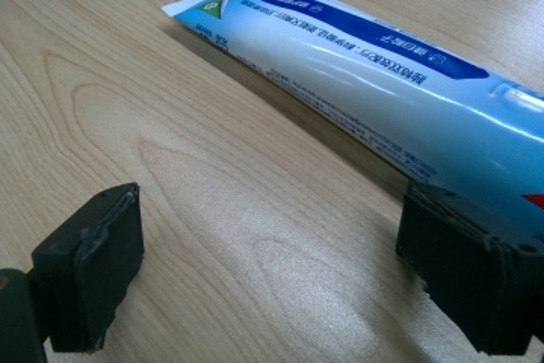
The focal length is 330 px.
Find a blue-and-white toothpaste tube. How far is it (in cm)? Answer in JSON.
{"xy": [464, 129], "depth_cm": 8.9}
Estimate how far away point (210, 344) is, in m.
0.091
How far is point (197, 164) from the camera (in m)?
0.119
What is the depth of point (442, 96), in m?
0.092
